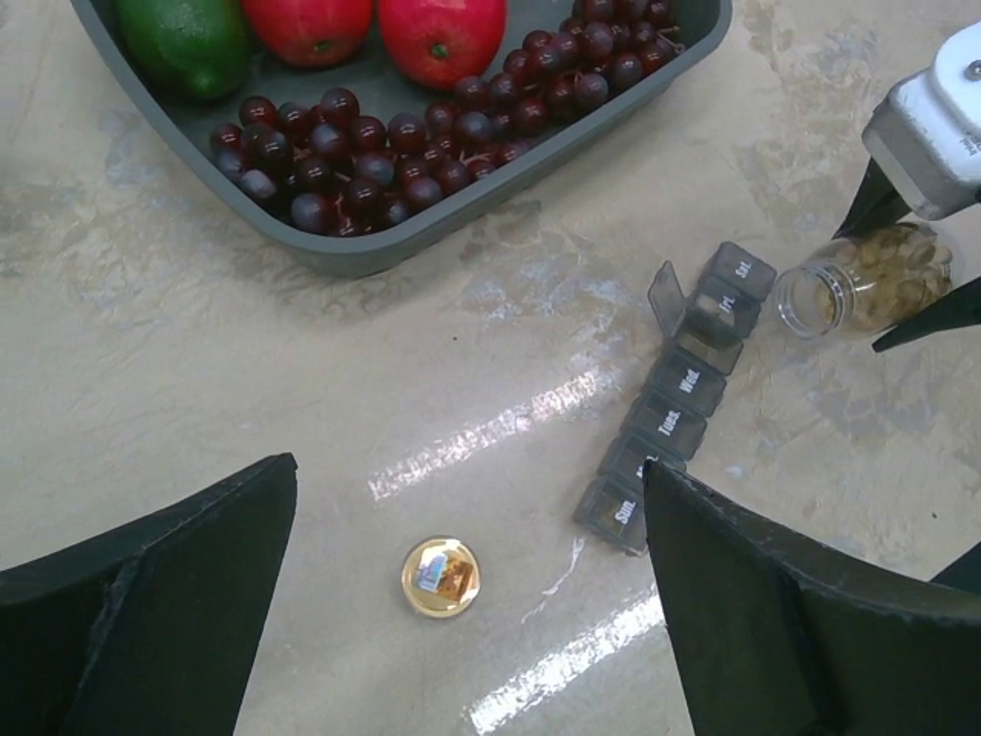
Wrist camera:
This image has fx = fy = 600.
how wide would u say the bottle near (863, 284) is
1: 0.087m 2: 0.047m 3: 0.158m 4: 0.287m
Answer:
2
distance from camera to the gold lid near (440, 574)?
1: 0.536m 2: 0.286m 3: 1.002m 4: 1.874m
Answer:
2
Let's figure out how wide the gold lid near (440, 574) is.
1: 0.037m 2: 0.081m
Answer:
1
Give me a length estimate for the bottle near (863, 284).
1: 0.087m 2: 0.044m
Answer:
1
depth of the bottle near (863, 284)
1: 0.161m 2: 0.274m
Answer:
2
